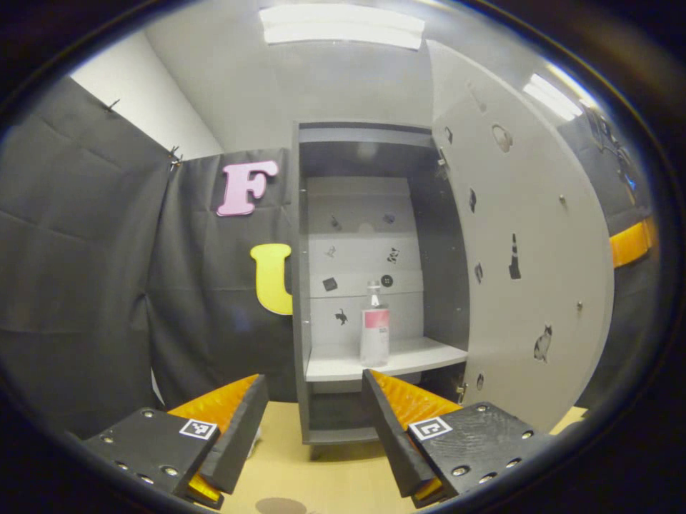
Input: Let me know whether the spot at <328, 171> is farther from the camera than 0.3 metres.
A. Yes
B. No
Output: A
